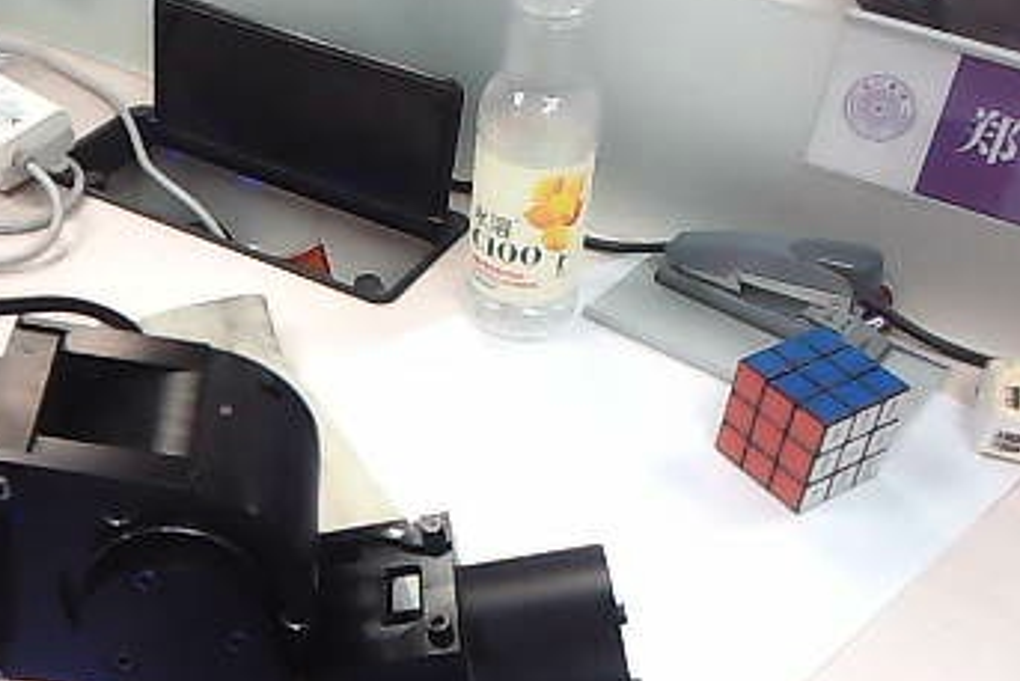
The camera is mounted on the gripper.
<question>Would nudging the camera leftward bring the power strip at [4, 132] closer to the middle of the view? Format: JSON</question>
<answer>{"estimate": "yes"}</answer>
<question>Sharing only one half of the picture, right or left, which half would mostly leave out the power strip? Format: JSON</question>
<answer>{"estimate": "right"}</answer>
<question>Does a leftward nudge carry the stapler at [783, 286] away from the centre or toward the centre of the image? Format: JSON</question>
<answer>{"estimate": "toward the centre"}</answer>
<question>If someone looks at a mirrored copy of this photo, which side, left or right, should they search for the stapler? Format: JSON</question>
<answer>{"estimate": "left"}</answer>
